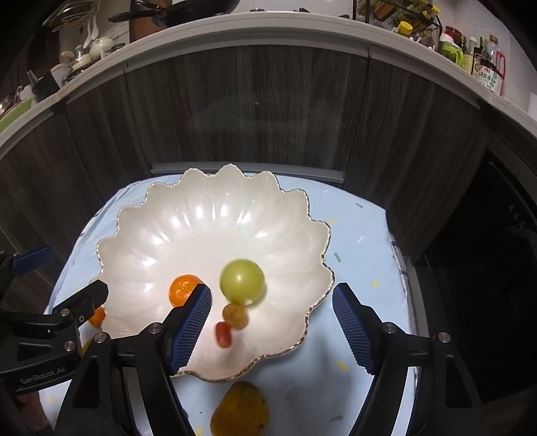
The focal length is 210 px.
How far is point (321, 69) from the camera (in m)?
0.324
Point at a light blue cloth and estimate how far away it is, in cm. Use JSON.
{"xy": [314, 388], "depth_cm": 16.3}
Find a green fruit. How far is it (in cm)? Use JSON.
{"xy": [241, 277], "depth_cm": 20.0}
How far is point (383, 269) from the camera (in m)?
0.251
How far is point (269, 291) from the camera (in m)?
0.237
